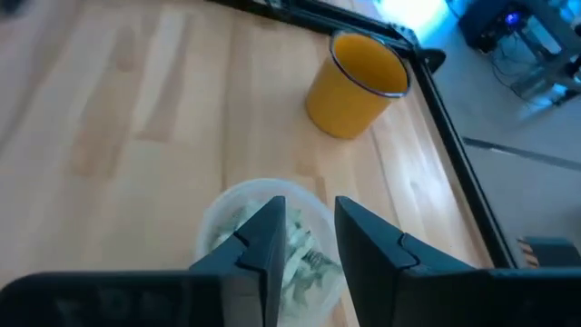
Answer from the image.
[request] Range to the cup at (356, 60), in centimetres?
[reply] 38.6 cm
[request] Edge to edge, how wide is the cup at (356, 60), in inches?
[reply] 3.7 in
